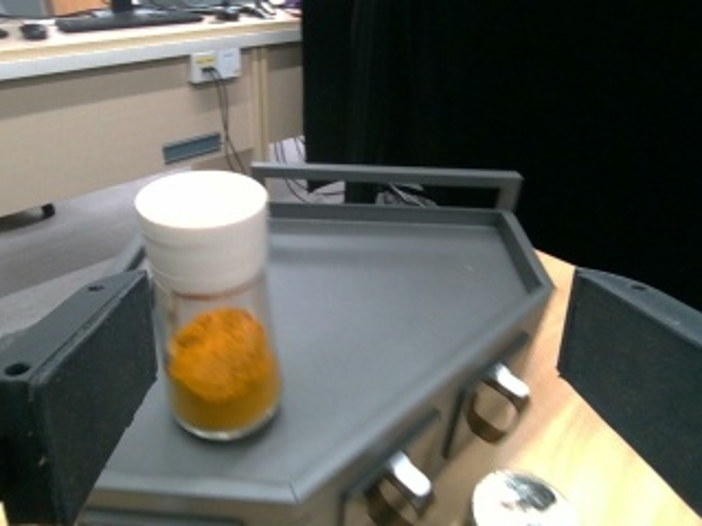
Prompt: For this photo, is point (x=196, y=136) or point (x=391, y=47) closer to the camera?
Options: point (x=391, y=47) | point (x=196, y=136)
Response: point (x=391, y=47)

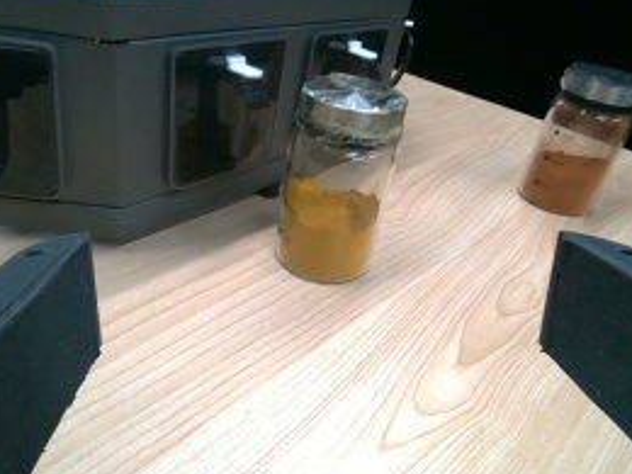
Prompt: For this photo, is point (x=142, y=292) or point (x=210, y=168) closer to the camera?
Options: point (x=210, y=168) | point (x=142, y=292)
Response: point (x=142, y=292)

